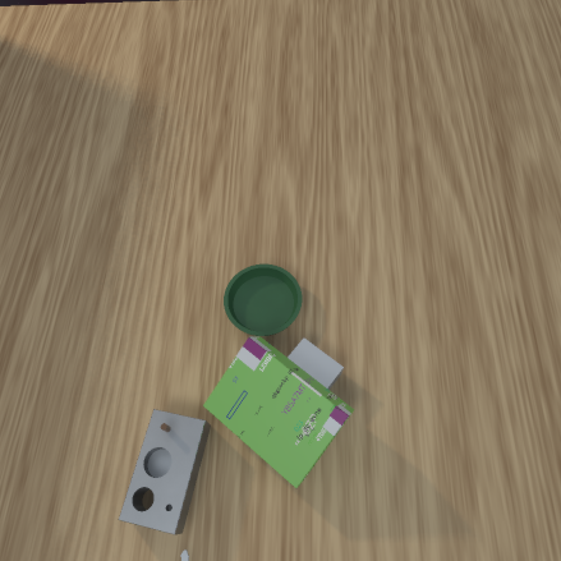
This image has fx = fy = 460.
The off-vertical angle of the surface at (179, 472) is 90°.
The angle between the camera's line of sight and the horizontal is 63°.
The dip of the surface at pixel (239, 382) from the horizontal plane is 26°.
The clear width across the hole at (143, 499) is 18 mm.
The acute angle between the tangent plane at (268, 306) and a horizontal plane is 0°.
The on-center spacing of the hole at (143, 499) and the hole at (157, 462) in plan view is 29 mm.
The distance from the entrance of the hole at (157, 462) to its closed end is 12 mm.
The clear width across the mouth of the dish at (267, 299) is 70 mm.
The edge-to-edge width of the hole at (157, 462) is 24 mm.
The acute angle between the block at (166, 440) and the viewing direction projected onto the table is 16°.
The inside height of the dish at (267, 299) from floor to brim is 11 mm.
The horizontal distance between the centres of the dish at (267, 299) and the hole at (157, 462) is 176 mm.
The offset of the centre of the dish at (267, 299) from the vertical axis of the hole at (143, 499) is 205 mm.
